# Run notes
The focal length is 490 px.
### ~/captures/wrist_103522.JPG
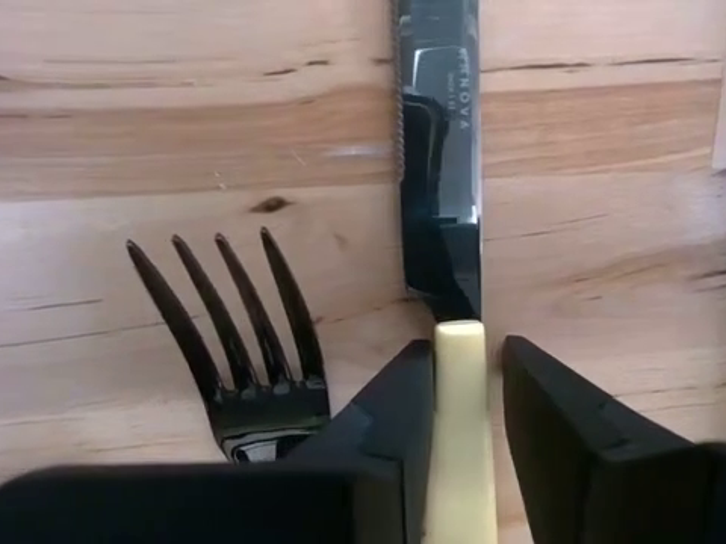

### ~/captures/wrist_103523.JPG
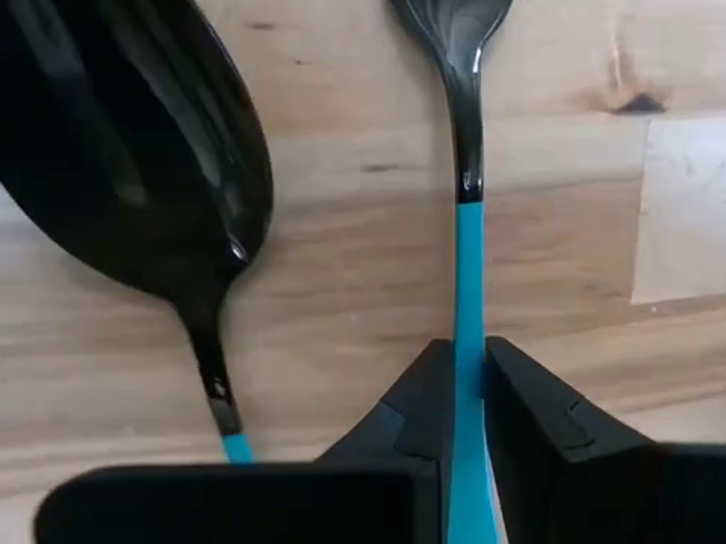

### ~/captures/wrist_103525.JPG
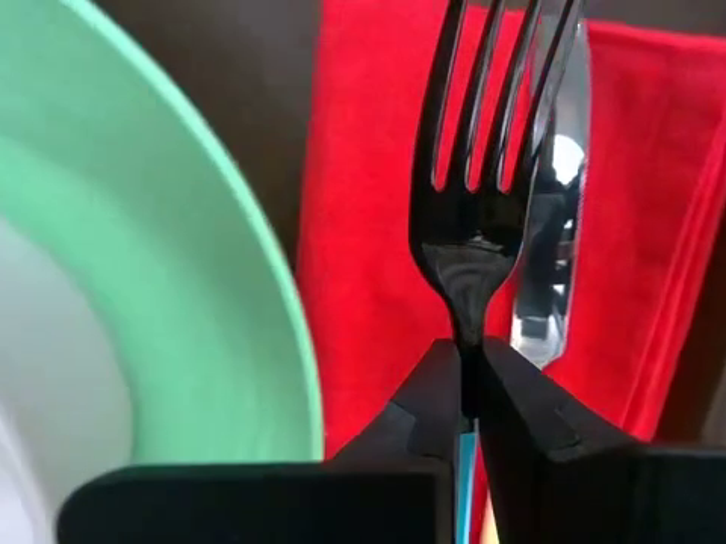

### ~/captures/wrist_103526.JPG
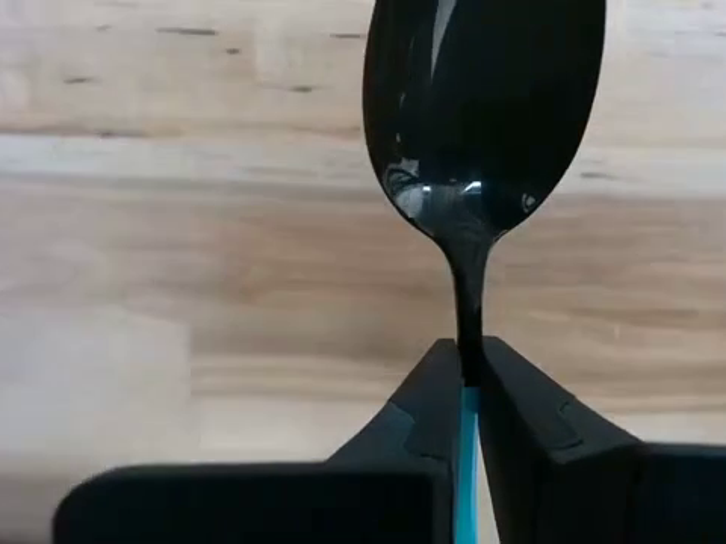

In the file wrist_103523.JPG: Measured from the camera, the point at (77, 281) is 9.9cm away.
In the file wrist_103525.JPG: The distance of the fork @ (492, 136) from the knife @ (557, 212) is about 4.4cm.
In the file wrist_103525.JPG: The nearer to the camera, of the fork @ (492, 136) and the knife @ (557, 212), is the fork.
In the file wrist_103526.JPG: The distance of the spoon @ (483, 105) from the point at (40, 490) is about 16.1cm.
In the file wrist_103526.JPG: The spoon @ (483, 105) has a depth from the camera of 9.2cm.
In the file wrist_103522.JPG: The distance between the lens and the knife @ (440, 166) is 8.6cm.
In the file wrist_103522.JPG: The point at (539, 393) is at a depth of 7.4cm.
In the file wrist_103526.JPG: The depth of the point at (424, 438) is 6.1cm.
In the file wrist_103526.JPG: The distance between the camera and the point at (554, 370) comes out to 13.1cm.
